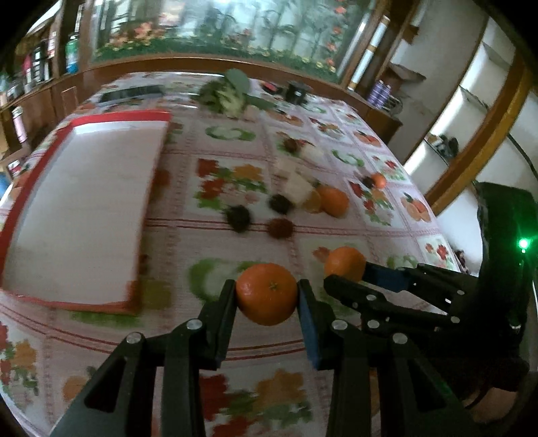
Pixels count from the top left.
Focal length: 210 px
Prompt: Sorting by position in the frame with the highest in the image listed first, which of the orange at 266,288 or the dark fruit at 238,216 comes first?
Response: The dark fruit.

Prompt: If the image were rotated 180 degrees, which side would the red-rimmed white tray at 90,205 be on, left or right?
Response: Right.

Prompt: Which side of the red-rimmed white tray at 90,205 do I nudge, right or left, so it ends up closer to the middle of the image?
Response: Left.

